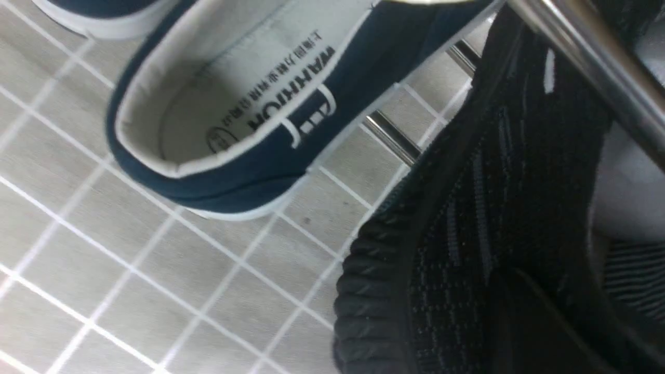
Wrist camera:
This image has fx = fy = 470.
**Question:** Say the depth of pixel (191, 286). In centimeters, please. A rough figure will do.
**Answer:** About 29 cm from the camera.

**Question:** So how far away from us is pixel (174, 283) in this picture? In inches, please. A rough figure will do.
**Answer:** That's 11 in.

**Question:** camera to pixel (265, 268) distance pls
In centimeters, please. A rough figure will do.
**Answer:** Around 30 cm.

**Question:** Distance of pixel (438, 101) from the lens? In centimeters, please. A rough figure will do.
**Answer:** It's roughly 34 cm from the lens.

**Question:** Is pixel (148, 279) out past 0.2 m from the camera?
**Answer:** yes

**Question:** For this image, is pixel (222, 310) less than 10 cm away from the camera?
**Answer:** no

